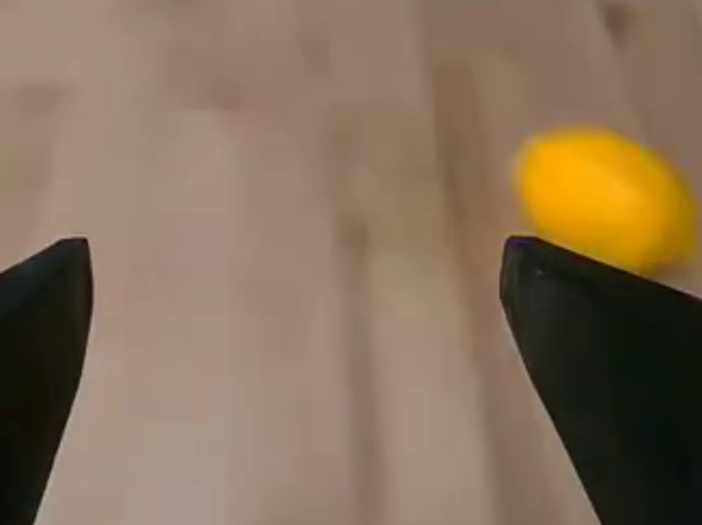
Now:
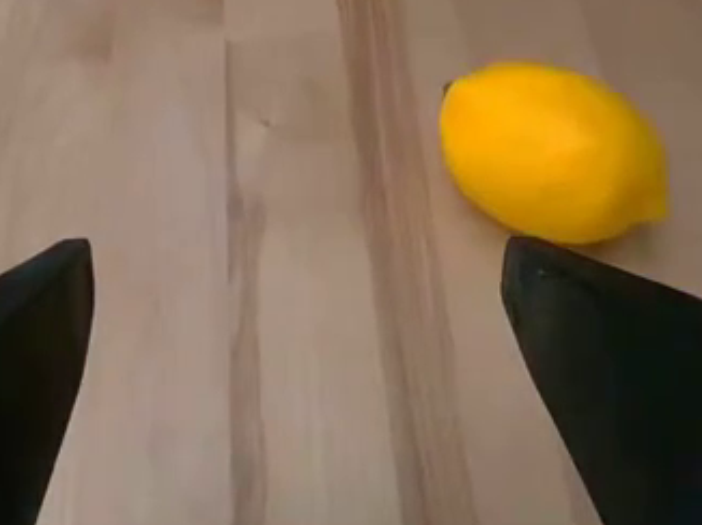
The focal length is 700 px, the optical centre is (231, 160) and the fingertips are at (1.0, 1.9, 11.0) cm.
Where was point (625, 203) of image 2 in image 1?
[663, 243]
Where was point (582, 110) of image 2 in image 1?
[633, 171]
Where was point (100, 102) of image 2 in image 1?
[230, 145]
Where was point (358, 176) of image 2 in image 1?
[447, 213]
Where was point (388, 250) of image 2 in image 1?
[473, 274]
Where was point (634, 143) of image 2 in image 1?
[671, 196]
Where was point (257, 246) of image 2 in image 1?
[366, 270]
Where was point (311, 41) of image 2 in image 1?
[404, 102]
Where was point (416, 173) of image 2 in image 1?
[494, 212]
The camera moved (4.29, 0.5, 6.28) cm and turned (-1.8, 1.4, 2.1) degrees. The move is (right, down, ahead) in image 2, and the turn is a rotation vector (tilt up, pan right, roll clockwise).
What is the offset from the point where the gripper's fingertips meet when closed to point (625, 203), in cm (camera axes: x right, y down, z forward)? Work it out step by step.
Same point in image 1: (663, 243)
Lens distortion: small, but the point shifts too little to triangulate reliably
Depth: about 19.5 cm
Right of the camera = (x - centre x) * depth / focal length = (625 - 231) * 19.5 / 700 = 11.0 cm
Down from the camera = (y - centre y) * depth / focal length = (203 - 160) * 19.5 / 700 = 1.2 cm
From the fingertips = (right, down, depth) - fingertips = (11.0, 1.2, 19.5) - (1.0, 1.9, 11.0) = (10.0, -0.7, 8.5) cm
Between the fingers? no
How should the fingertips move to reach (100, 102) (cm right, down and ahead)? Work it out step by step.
Same point in image 1: (230, 145)
Lens distortion: small
With the camera's turn undone = (230, 145) rotated by (1.8, -1.4, -2.1) degrees = (212, 123)
Shift in x = 212 - 100 = 112 px
Pixels from centre = 212 - 231 = -19 px
Depth = (focal length * move right - pixels from centre * move ahead) / shift = (700 * 4.29 - (-19) * 6.28) / 112 = (3003 - (-119.32)) / 112 = 3122.32 / 112 = 27.9 cm
Right of the camera = (x - centre x) * depth / focal length = (100 - 231) * 27.9 / 700 = -5.2 cm
Down from the camera = (y - centre y) * depth / focal length = (102 - 160) * 27.9 / 700 = -2.3 cm
From the fingertips = (right, down, depth) - fingertips = (-5.2, -2.3, 27.9) - (1.0, 1.9, 11.0) = (-6.2, -4.2, 16.9) cm
Between the fingers? no
